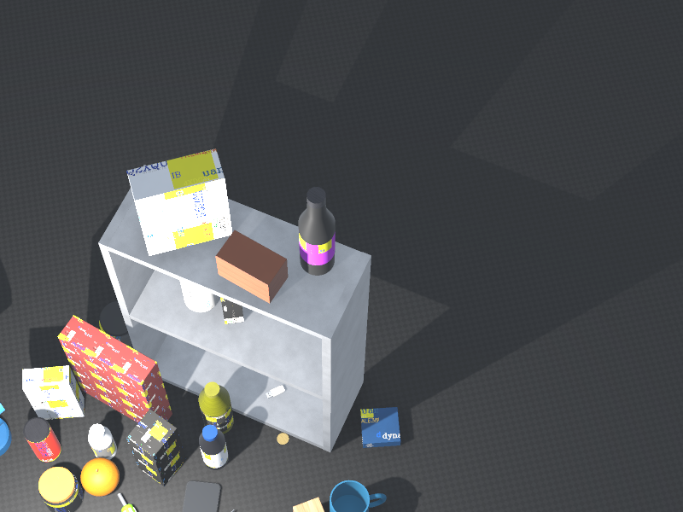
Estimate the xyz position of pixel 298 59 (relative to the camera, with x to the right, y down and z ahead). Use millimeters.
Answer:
(-102, -467, 3276)

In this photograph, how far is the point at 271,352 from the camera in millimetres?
2609

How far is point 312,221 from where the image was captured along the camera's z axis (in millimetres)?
2206

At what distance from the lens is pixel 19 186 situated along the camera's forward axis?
10.228 feet

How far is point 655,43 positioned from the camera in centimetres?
330.5

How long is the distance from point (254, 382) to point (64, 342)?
44.0 cm

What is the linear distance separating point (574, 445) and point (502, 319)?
313 mm

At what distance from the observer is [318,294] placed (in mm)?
2339

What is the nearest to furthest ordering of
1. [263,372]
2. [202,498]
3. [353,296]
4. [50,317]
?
[353,296] → [263,372] → [202,498] → [50,317]

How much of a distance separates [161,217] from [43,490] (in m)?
0.748

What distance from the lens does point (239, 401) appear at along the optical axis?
2877 millimetres

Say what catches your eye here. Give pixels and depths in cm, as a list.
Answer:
- can [42, 439]: 271.7 cm

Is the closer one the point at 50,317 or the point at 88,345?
the point at 88,345

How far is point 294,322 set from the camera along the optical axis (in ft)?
7.599

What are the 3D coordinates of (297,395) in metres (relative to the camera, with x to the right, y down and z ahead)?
(-0.092, 0.292, 2.884)

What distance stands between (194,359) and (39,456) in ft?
1.226

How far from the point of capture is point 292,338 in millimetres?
2622

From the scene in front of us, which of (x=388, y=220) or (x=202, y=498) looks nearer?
(x=202, y=498)
